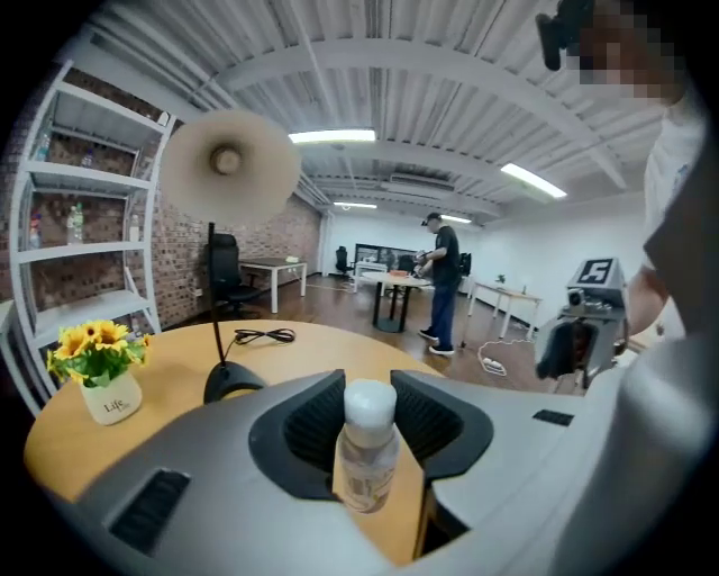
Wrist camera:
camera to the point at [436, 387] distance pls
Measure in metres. approx. 0.074 m
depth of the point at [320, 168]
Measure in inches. approx. 140.9 in
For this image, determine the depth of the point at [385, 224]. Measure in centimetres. approx. 554.2 cm
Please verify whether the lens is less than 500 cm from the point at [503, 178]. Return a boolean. true
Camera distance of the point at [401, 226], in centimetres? approx. 550.9 cm
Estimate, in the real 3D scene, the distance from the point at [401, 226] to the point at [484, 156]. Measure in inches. approx. 137.4 in
